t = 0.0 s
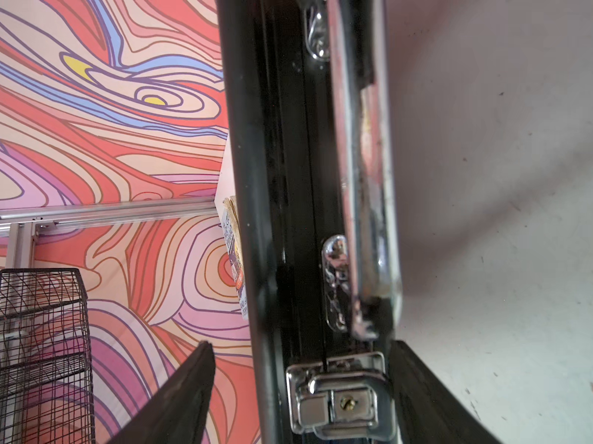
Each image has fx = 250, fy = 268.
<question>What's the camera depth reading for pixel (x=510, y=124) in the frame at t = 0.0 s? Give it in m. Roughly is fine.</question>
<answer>0.13</answer>
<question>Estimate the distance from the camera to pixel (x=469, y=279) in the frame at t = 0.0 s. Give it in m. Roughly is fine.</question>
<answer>0.16</answer>
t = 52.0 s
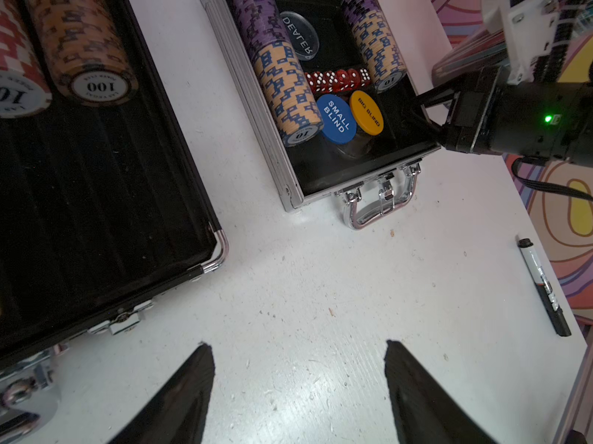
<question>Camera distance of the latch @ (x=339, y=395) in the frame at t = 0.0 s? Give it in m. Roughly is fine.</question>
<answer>0.09</answer>
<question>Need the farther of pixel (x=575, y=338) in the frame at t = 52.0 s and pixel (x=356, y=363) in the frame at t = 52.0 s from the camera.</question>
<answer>pixel (x=575, y=338) in the frame at t = 52.0 s</answer>
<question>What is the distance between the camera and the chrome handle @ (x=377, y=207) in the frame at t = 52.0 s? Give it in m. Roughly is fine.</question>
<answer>0.25</answer>
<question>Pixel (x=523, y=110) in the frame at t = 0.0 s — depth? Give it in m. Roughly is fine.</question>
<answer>0.13</answer>
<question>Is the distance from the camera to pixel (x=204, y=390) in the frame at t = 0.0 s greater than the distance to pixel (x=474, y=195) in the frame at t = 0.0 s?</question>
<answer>No.</answer>
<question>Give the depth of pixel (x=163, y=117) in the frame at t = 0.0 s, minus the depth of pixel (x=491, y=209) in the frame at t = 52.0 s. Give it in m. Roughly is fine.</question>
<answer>0.11</answer>
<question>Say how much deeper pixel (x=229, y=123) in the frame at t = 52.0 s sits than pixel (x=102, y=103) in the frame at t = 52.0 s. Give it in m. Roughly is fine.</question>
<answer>0.05</answer>
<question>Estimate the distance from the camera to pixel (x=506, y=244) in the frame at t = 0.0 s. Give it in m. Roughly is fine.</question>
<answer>0.14</answer>
